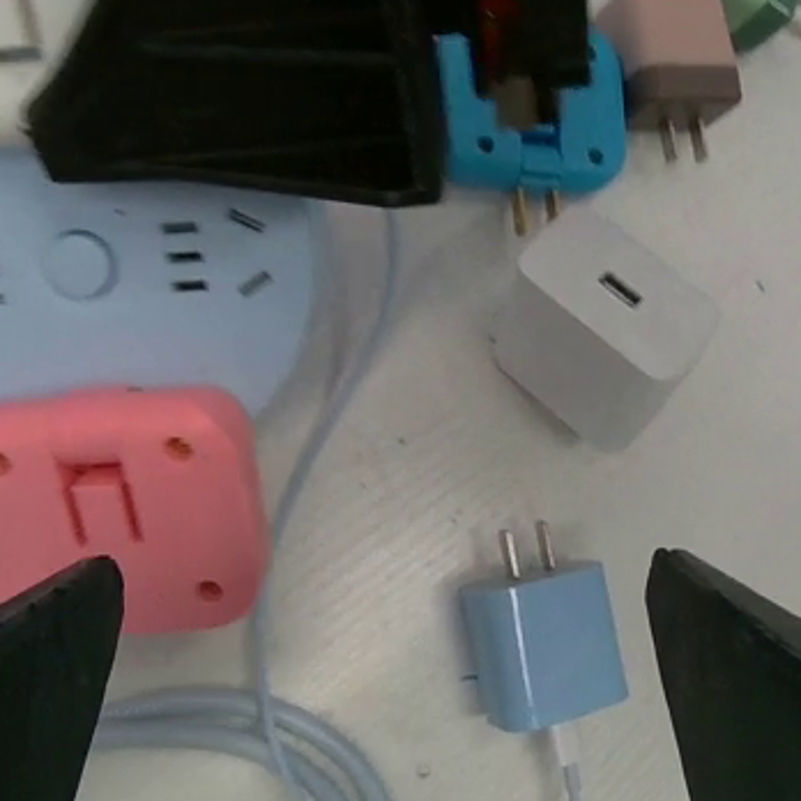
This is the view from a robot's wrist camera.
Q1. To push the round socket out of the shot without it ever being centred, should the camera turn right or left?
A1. Right

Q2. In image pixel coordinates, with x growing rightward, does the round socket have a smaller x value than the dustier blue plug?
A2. Yes

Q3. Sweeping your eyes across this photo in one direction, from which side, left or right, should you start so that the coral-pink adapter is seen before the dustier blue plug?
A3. Left

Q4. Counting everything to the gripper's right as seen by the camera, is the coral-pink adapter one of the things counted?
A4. No

